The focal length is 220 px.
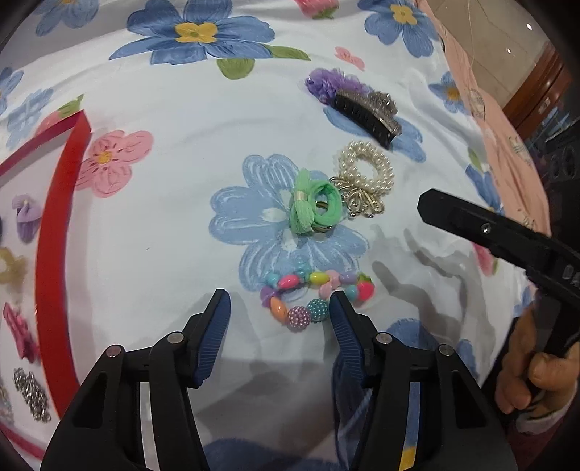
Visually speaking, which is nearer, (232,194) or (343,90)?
(232,194)

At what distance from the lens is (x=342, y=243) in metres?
0.15

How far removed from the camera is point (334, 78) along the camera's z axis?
0.748 ft

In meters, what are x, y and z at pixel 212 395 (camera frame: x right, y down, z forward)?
(-0.036, 0.084, 0.094)

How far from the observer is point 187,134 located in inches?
6.41

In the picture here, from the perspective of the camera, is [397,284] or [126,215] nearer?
[126,215]

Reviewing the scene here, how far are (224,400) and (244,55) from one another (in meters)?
0.39

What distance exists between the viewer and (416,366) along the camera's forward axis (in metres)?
0.06

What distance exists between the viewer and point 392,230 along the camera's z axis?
0.558 feet

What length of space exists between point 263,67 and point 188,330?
30.5 cm

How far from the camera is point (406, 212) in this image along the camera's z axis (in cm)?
18.4

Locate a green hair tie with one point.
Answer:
(316, 210)

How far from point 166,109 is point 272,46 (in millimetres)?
250

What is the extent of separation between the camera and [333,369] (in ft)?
0.37

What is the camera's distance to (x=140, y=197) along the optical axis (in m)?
0.13

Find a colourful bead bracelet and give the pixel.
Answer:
(314, 294)

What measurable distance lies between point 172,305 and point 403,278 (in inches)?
6.33

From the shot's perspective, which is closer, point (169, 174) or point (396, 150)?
point (169, 174)

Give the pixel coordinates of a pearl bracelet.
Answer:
(366, 178)

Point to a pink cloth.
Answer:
(500, 120)

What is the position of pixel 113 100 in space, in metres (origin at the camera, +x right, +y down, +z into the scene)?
(-0.185, -0.154, 0.160)

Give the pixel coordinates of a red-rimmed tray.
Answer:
(54, 261)
